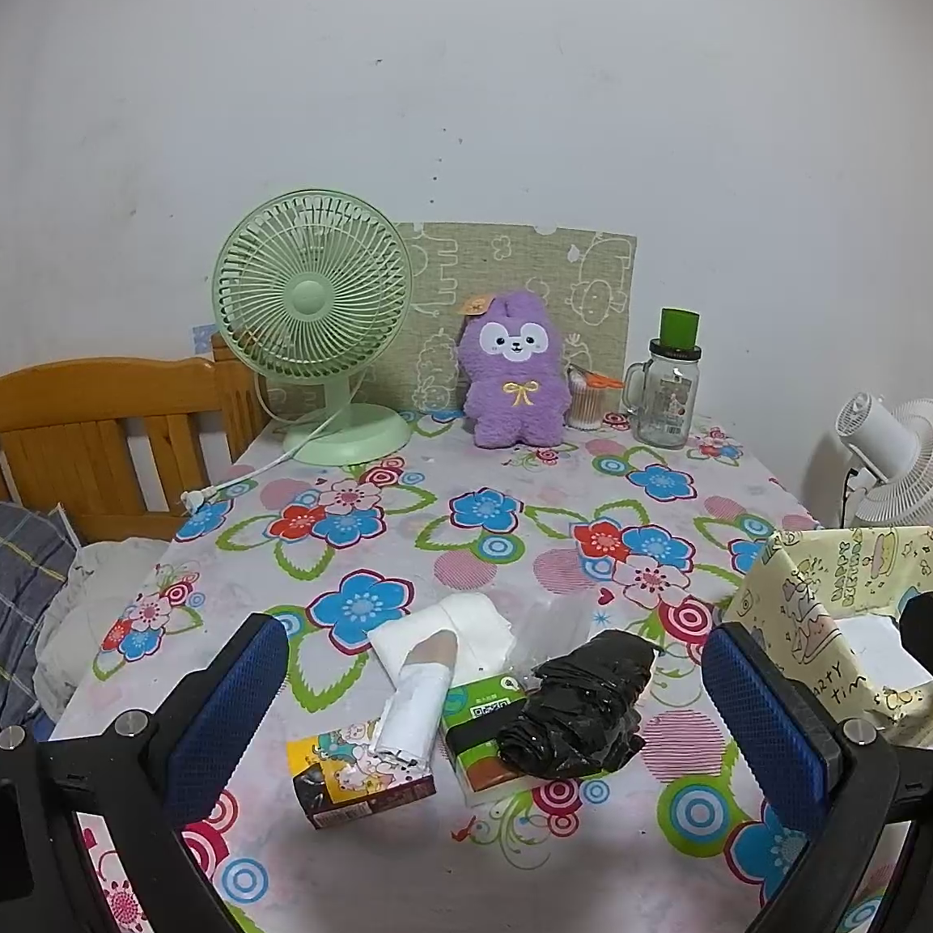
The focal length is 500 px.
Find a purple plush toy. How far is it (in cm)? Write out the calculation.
Location: (520, 397)
Opposite edges: (468, 376), (560, 365)
Apparent size = sqrt((560 - 468)**2 + (376 - 365)**2) = 93 px
Real size ~ 12.3 cm
Depth = focal length * real size / apparent size = 500 * 12.3 / 93 = 66.1 cm
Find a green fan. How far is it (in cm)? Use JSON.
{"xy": [314, 273], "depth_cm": 45.0}
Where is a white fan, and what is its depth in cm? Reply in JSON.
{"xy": [916, 452], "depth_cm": 64.7}
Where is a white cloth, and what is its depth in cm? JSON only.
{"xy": [107, 573], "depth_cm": 49.8}
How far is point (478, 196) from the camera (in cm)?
63.1
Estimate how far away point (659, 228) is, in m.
0.666
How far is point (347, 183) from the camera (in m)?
0.602
